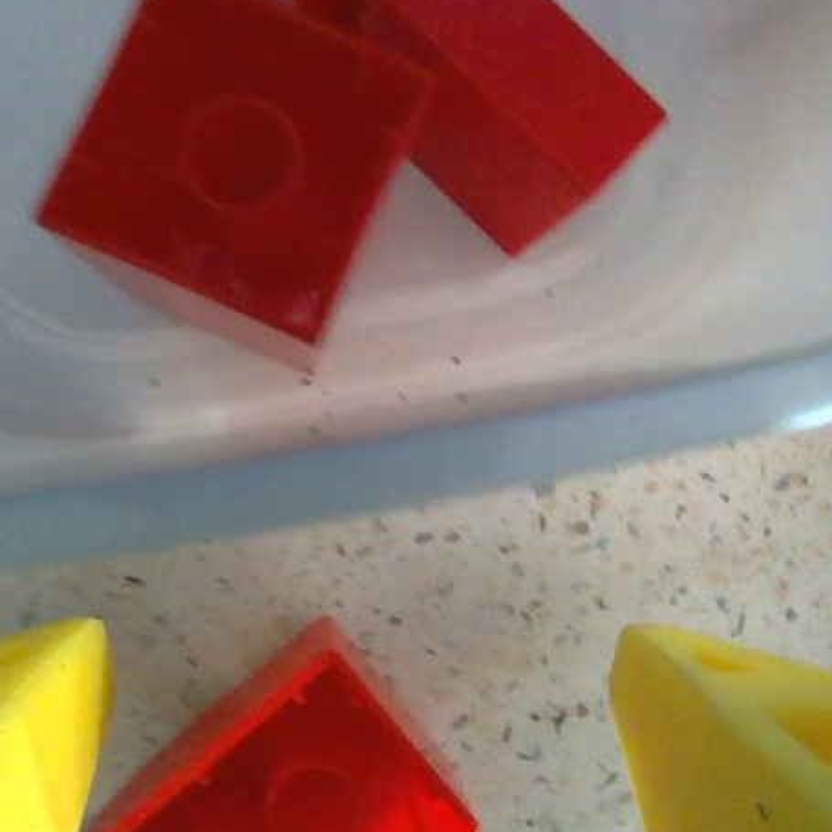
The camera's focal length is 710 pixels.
Operator: need the TCP aimed at the white tub located at <315, 483>, camera frame up or down?
Robot: Needs to go up.
Operator: In the gripper's camera frame: up or down to point at the loose red brick located at <297, 767>?
Robot: Down, as the camera sees it.
